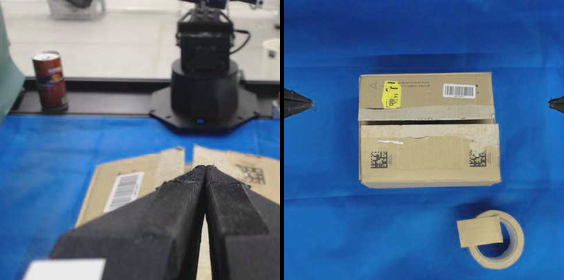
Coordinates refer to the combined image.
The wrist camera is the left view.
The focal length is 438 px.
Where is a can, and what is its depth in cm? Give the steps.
Position in the image: (50, 82)
Edges: (36, 85), (64, 80)
Apparent size = √((64 - 36)² + (85 - 80)²) = 28 px
Physical size ≈ 5.1 cm
Depth = focal length × physical size / apparent size = 438 × 5.1 / 28 = 79.8 cm
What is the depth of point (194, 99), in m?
0.738
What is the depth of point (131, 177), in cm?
44.7
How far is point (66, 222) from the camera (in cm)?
54.4
